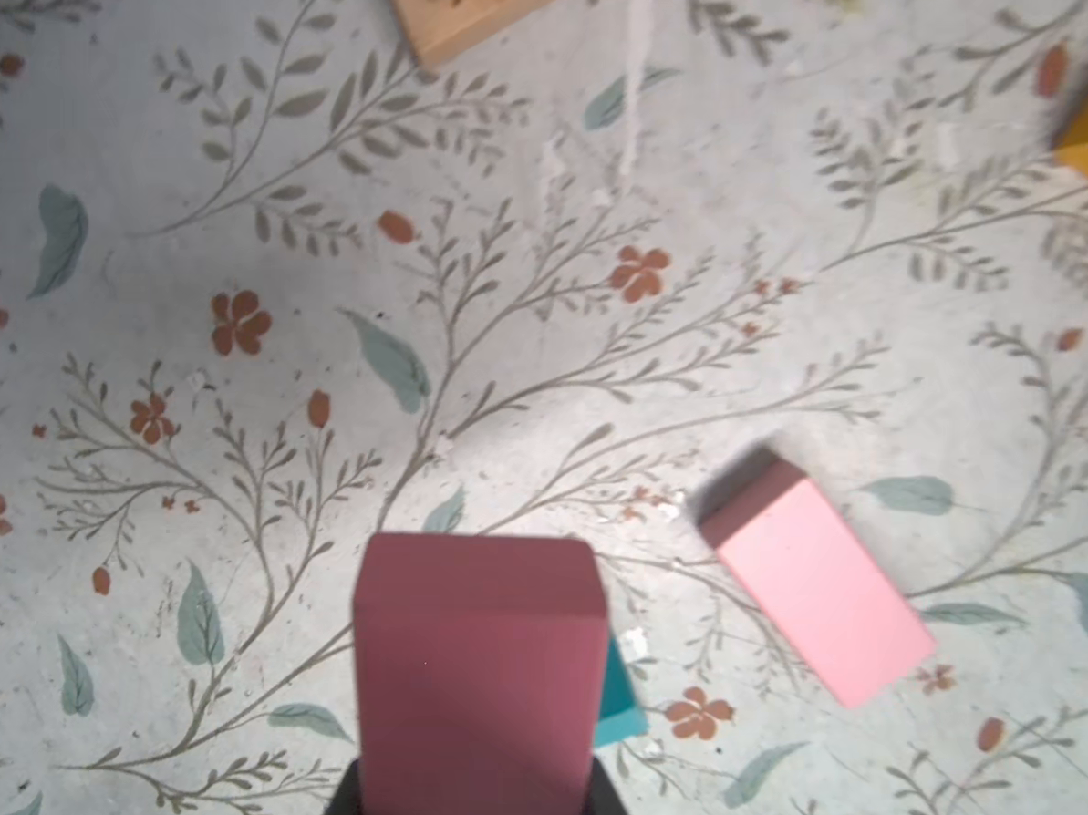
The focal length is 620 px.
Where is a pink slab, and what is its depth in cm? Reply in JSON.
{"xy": [478, 614], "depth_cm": 6.9}
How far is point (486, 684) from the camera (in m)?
0.07
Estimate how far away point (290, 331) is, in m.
0.16
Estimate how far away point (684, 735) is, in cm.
18.8
